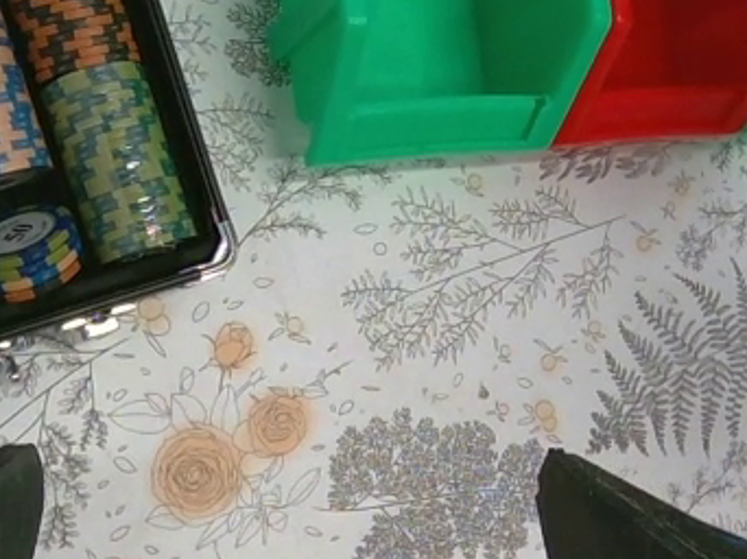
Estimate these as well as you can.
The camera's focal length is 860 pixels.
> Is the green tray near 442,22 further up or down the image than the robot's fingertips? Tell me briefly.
The green tray near 442,22 is further up in the image.
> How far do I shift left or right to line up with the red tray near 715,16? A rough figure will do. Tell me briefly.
It comes to 8 in right.
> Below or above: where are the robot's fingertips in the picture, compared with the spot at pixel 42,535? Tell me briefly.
The robot's fingertips appear above the spot at pixel 42,535 in the picture.
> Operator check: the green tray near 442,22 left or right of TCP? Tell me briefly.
Right, as far as I can tell.
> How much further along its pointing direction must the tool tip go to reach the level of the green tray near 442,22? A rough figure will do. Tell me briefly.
About 12 in.
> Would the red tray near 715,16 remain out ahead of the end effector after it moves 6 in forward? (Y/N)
Y
